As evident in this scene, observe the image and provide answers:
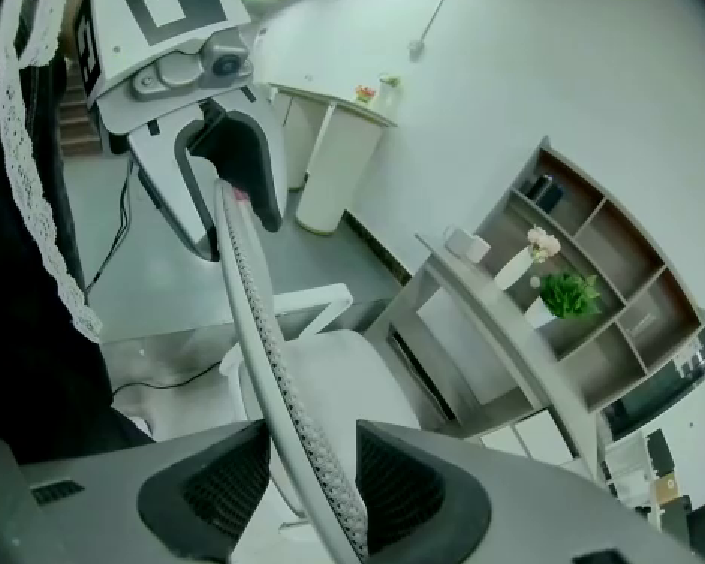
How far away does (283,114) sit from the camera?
4.530 feet

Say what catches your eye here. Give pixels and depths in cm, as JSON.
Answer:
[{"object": "backrest", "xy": [264, 341], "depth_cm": 10.3}]

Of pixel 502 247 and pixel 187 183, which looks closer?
pixel 187 183

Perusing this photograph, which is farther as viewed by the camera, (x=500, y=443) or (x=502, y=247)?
(x=502, y=247)

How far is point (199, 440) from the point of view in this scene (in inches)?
2.32

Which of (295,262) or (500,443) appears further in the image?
(295,262)

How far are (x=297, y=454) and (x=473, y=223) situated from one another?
123.3 cm

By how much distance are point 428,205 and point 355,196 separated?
59.7 centimetres

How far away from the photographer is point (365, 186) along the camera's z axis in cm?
157.2

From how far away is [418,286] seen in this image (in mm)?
978

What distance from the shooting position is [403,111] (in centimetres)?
127.7

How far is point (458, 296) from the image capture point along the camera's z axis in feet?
2.46

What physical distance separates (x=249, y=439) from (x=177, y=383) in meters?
0.90

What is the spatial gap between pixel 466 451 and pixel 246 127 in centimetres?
22.1

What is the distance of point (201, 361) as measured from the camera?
2.333 feet

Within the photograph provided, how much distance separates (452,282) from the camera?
2.487ft

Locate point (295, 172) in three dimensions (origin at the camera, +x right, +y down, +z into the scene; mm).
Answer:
(-415, -857, 1656)

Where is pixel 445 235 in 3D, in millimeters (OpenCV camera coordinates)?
(360, -183, 871)
